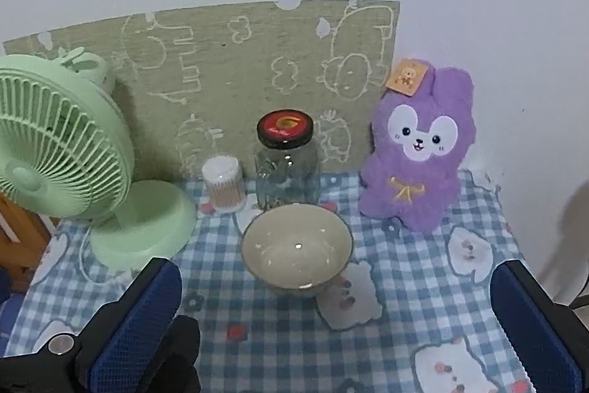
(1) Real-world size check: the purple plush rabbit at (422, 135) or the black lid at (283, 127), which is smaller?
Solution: black lid
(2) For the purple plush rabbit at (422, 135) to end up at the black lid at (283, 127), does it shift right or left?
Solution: left
